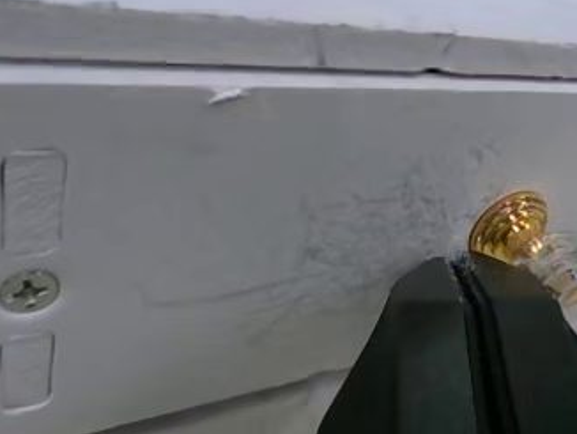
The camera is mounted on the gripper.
Operator: Which is farther from the spot the photo was taken from, pixel [556, 217] or pixel [383, 0]?
Robot: pixel [556, 217]
Operator: how far pixel [383, 0] from pixel [238, 325]
Robot: 4.3 centimeters
Operator: Pixel [238, 325] is how far from the camera?
Robot: 8.9 centimeters
Operator: How far apart are pixel [459, 163] and pixel [556, 217] in real space, point to point?
Robot: 2.7 centimeters
Operator: In this picture, how far from the camera is pixel [101, 227]?
Robot: 7.2 centimeters
Operator: What depth does the camera see pixel [459, 163] at?
Robot: 8.7 centimeters
Operator: what depth is pixel [160, 355] at
Robot: 8.7 centimeters
